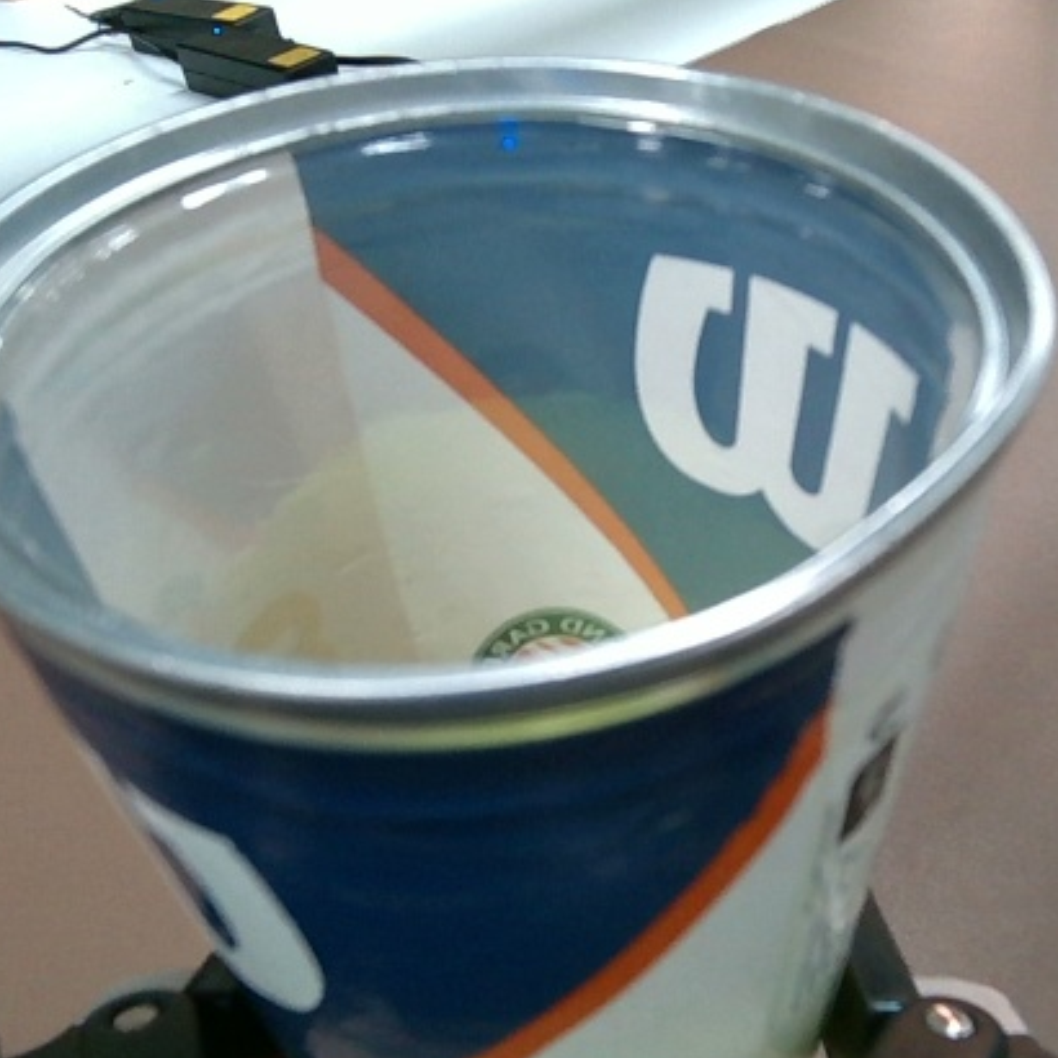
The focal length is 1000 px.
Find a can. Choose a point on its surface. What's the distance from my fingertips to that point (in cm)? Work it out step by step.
Where the fingertips would meet: pixel (572, 944), depth ≈ 16.4 cm
Can: pixel (576, 865), depth ≈ 7.4 cm
Ahead = object depth − fingertip depth = 7.4 − 16.4 = -9.0 cm
Right of the fingertips ≈ 0.6 cm
Down from the fingertips ≈ -4.0 cm
Straight-line distance = √(ahead² + right² + down²) = √((-9.0)² + 0.6² + (-4.0)²) = 9.9 cm
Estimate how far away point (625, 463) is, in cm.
14.3
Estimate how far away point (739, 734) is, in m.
0.072
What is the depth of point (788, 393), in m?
0.127
